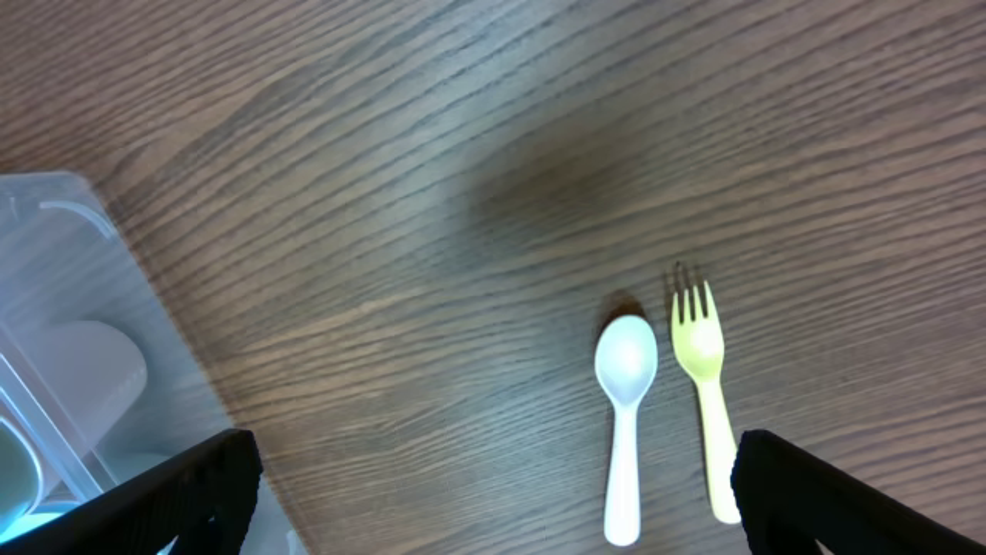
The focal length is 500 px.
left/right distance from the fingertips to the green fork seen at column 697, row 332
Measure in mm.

107 millimetres right

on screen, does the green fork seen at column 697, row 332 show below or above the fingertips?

above

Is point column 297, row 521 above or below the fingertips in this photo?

below

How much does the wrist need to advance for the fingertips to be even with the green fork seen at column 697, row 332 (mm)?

152 millimetres

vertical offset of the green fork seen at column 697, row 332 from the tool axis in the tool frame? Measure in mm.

63 millimetres down

